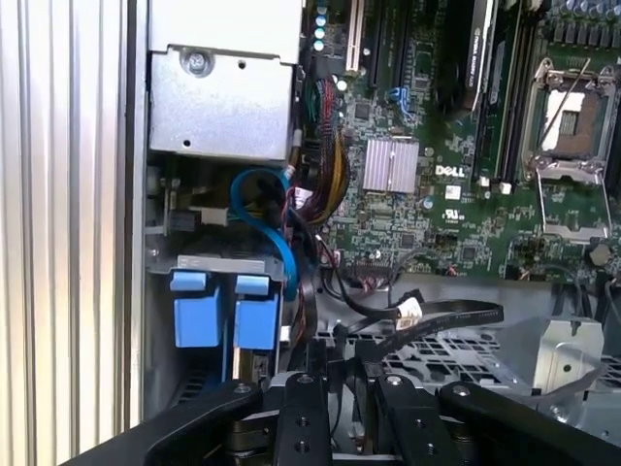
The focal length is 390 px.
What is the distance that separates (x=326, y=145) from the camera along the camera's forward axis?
24.6 cm

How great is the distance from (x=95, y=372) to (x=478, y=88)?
0.399 meters

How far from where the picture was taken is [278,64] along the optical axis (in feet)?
0.563

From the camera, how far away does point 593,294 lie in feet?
1.173

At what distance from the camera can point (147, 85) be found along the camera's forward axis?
6.66 inches

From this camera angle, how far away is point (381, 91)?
31.5 cm

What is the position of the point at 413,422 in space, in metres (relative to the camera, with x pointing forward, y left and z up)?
(0.089, -0.024, -0.044)

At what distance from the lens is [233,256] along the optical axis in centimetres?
20.1

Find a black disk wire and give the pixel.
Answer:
(441,315)

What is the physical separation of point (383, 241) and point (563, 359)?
0.519 feet

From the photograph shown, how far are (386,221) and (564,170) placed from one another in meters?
0.158

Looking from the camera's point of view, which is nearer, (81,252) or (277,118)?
(277,118)

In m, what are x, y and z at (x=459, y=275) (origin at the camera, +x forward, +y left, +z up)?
(0.351, -0.136, -0.035)

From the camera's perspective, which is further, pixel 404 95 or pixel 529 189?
pixel 529 189

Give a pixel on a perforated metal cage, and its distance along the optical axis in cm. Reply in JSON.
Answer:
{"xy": [466, 352], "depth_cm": 33.2}

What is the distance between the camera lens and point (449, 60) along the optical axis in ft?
0.905

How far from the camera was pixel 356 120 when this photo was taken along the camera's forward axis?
1.042ft

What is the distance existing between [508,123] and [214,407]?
0.305 metres

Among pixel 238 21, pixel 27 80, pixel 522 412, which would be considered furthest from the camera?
pixel 27 80
